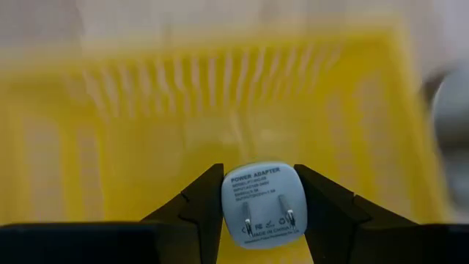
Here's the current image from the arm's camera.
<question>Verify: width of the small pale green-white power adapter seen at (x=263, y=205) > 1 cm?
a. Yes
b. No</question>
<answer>a. Yes</answer>
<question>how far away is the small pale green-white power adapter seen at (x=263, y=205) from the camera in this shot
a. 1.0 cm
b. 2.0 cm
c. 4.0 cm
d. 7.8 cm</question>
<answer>d. 7.8 cm</answer>
